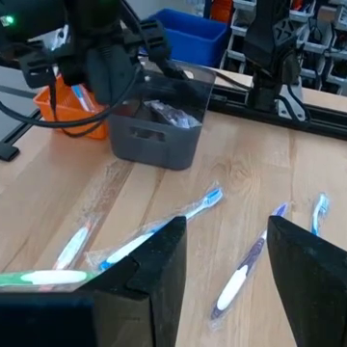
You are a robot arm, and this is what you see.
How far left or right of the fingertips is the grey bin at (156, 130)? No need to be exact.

For the grey bin at (156, 130): 6 centimetres left.

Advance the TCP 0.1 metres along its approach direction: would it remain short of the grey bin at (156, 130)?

Yes

